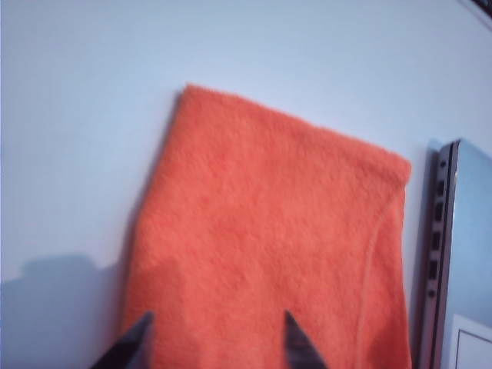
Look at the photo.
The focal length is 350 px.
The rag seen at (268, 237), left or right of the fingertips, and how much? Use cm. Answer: From here, 1.7 centimetres to the right.
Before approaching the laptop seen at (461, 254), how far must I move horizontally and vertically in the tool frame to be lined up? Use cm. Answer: You'd move 15.0 centimetres to the right and 7.7 centimetres down.
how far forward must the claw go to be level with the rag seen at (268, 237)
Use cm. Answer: Something like 8.0 centimetres.
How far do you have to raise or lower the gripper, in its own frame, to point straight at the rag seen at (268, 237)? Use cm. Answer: In the gripper frame, the vertical correction needed to align with the rag seen at (268, 237) is 3.2 centimetres down.
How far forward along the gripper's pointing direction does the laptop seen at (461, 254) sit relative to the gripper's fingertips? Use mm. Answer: The laptop seen at (461, 254) is 122 millimetres ahead.
